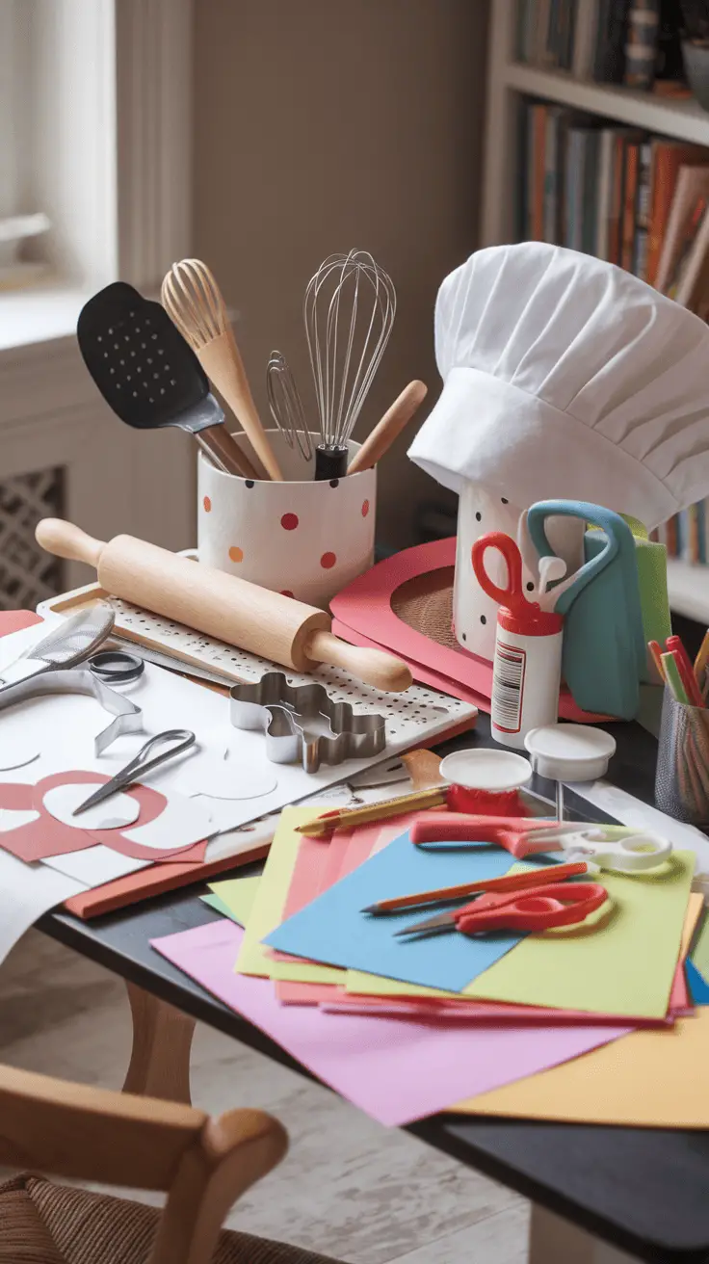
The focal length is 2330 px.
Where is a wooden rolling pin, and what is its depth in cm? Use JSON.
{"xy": [220, 604], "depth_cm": 173.4}
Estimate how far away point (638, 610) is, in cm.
165.1
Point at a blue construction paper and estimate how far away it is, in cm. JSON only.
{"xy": [376, 934], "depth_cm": 140.4}
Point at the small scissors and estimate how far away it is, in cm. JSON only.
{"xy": [546, 839], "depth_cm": 148.1}
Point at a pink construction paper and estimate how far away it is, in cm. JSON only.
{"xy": [380, 1043], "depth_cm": 132.2}
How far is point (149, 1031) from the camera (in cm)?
176.9
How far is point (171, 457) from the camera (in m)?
2.579
